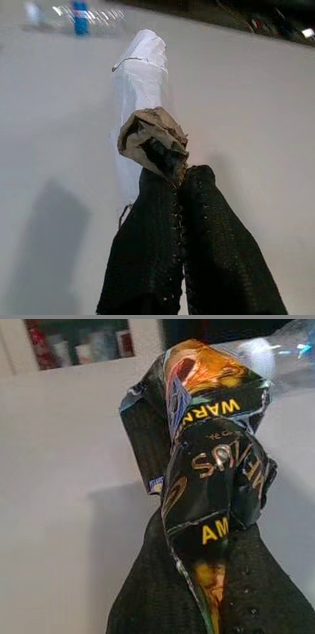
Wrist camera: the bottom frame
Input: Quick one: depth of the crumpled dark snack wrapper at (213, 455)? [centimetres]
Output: 7.4 cm.
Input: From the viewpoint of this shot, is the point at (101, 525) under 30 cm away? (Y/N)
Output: Y.
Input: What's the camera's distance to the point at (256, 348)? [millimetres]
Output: 268 mm.
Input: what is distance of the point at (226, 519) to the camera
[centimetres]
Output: 6.9 cm.
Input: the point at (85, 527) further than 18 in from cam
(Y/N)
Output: N.
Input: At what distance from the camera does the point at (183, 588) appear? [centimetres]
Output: 6.3 cm.
